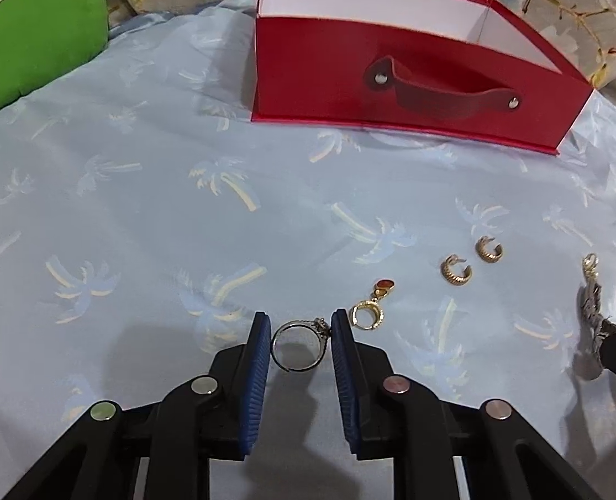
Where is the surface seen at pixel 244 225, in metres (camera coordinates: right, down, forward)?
(-0.035, -0.013, 0.187)

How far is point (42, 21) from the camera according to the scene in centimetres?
26.4

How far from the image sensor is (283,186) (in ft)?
0.691

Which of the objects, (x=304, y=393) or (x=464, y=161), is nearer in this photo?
(x=304, y=393)

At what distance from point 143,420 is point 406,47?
0.850 feet

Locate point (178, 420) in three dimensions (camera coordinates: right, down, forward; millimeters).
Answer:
(-27, 36, 62)

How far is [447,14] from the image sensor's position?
37.0 cm

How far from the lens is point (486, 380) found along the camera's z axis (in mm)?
139

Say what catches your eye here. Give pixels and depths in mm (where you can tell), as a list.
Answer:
- gold drop earring (371,310): 160 mm
- open red box (410,95): 221 mm
- silver ring (300,345)
- light blue palm-print cloth (78,206): 183 mm

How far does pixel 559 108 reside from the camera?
24.0 cm

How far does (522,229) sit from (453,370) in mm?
130

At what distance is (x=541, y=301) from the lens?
171mm

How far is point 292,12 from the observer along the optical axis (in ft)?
1.237

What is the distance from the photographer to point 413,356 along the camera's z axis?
0.481ft

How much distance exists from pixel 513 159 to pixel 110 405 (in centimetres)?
33.5

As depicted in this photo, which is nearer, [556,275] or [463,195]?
[556,275]

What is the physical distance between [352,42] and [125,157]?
7.23 inches

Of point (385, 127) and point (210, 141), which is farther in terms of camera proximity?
point (385, 127)
